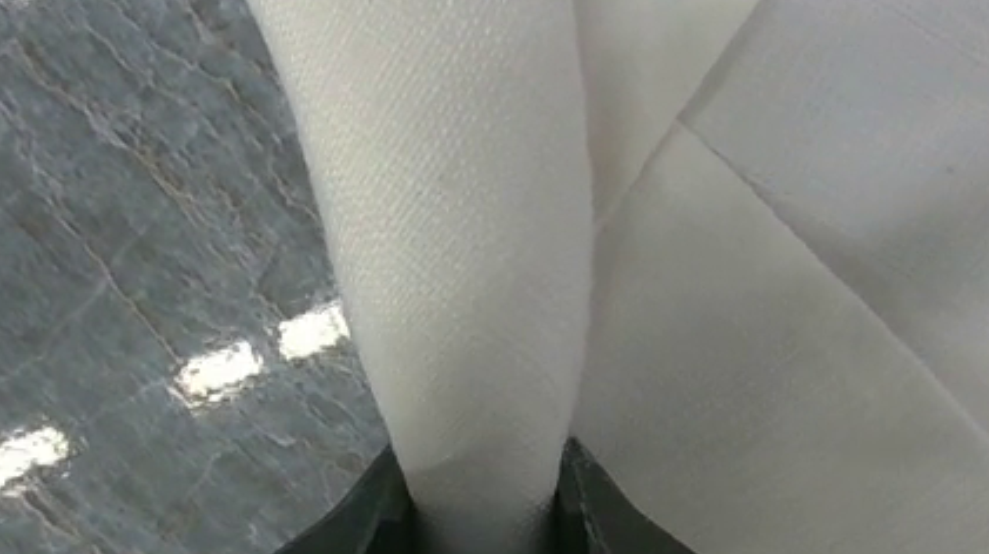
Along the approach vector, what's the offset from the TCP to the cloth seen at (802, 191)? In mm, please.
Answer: Approx. 20 millimeters.
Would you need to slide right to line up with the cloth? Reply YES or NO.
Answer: YES
